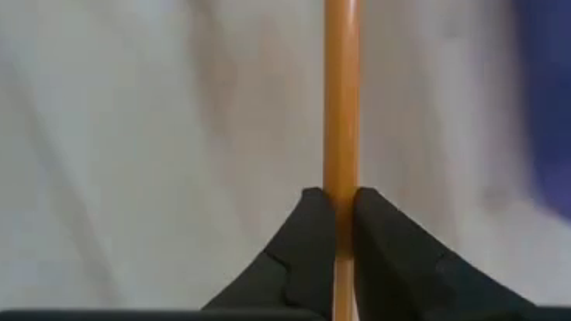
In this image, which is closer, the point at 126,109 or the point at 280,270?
the point at 280,270

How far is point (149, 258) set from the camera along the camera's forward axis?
158mm

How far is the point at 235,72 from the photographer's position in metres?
0.151

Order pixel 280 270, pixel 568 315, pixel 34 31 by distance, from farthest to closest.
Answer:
pixel 34 31, pixel 280 270, pixel 568 315

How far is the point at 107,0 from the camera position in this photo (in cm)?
13.3

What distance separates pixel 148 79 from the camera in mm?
143

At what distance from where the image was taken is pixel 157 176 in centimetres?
15.1

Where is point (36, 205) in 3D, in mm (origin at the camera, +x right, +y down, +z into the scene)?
(-69, 12, 141)

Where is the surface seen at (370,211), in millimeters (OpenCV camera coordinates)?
(15, 9, 92)

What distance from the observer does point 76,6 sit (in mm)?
131

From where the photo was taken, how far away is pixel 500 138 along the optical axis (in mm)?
196

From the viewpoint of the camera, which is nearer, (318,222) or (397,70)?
(318,222)

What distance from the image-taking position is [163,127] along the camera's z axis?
14.8 centimetres

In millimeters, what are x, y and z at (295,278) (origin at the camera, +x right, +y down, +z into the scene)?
(1, 15, 67)

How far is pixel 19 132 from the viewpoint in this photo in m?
0.134

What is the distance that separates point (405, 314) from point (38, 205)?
11.3 cm

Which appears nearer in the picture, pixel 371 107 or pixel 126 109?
pixel 126 109

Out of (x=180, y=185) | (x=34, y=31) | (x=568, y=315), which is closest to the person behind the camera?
(x=568, y=315)

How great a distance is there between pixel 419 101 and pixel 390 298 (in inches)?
4.66

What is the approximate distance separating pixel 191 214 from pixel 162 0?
0.065 m

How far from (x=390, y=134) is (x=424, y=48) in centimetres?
3.2

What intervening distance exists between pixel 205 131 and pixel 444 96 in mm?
88

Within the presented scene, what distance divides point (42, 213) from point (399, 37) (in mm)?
123
